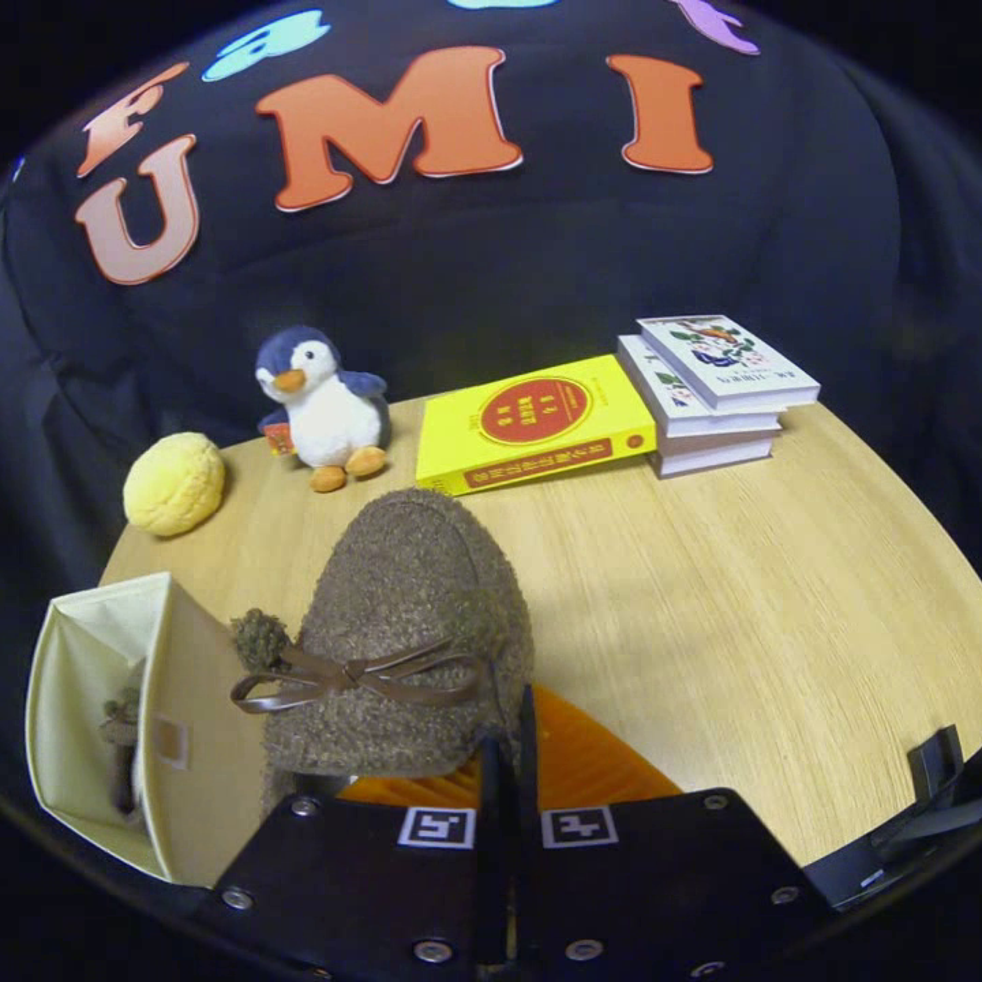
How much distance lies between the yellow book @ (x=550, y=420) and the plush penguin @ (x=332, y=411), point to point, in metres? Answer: roughly 0.267 metres
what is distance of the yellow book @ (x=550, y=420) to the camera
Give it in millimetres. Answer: About 496 millimetres from the camera.
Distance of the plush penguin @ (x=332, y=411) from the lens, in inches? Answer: Depth: 20.1 inches.
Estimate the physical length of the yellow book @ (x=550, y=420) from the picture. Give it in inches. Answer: Around 10.5 inches, longest side.
